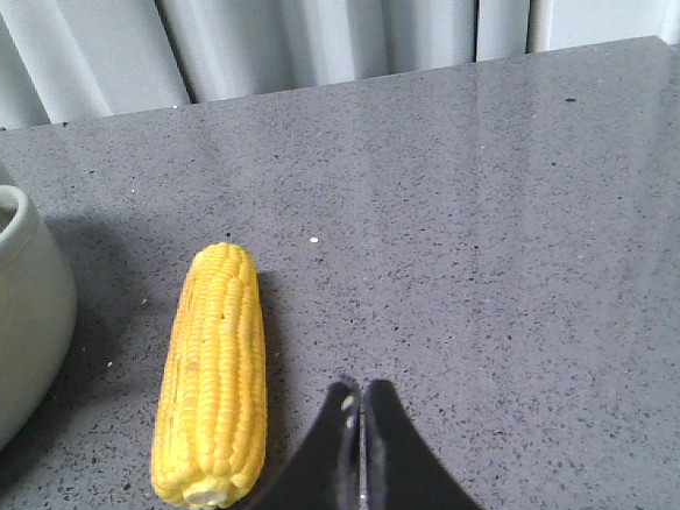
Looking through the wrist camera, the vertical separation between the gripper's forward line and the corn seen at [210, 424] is 3.2in down.
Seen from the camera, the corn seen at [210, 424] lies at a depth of 9.8in.
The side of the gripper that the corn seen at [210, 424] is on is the left.
